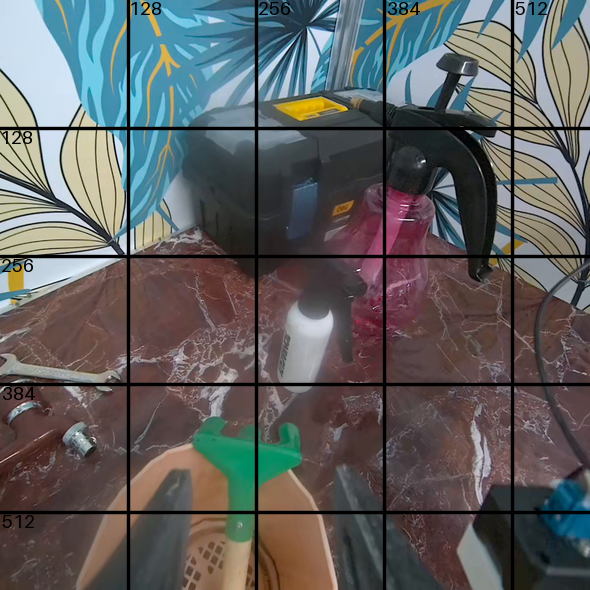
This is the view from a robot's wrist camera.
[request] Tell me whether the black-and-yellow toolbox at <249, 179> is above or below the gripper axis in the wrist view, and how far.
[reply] up by 2.0 cm
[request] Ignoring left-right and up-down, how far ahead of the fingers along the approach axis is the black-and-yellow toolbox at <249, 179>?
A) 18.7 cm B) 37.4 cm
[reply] B) 37.4 cm
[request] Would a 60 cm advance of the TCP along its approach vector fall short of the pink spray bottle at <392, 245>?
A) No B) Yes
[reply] A) No
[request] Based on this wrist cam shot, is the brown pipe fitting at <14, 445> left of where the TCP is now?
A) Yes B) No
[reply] A) Yes
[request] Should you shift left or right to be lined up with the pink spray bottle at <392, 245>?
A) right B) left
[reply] A) right
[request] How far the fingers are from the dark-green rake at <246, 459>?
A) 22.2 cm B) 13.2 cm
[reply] B) 13.2 cm
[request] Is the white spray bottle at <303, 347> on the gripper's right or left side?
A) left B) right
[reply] B) right
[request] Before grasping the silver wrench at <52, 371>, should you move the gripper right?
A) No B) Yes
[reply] A) No
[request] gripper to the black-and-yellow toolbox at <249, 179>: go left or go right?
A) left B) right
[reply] A) left
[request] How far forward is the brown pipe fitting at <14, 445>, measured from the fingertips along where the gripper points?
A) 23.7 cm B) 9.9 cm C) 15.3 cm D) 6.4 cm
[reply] C) 15.3 cm
